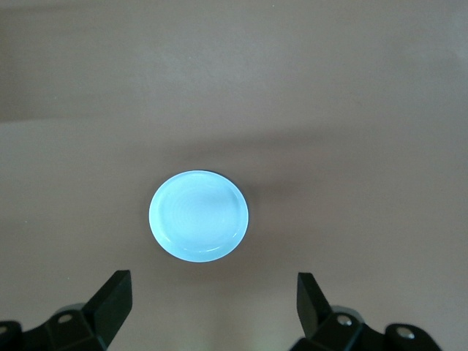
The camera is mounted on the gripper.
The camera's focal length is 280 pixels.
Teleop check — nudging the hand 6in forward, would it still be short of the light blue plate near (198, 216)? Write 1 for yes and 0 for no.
1

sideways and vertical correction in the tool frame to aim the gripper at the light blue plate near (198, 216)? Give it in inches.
left 2.3 and down 2.4

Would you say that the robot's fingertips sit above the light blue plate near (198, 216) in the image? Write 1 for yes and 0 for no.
0

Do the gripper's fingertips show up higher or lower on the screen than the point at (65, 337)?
higher

